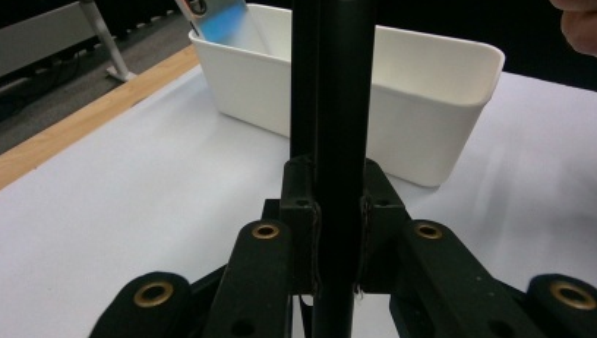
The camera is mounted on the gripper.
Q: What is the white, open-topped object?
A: a plastic bin
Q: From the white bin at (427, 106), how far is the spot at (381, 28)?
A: Straight-line distance, the white bin at (427, 106) to the spot at (381, 28): 118 mm.
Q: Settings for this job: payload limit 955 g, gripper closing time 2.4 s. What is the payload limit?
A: The payload limit is 955 g.
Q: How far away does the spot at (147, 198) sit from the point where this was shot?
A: The camera sees the spot at (147, 198) at a depth of 297 mm.
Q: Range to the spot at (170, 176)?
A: The depth of the spot at (170, 176) is 315 mm.
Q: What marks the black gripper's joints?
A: The joints have brass-coloured rings around dark holes.
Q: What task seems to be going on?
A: putting something into or taking it from a bin
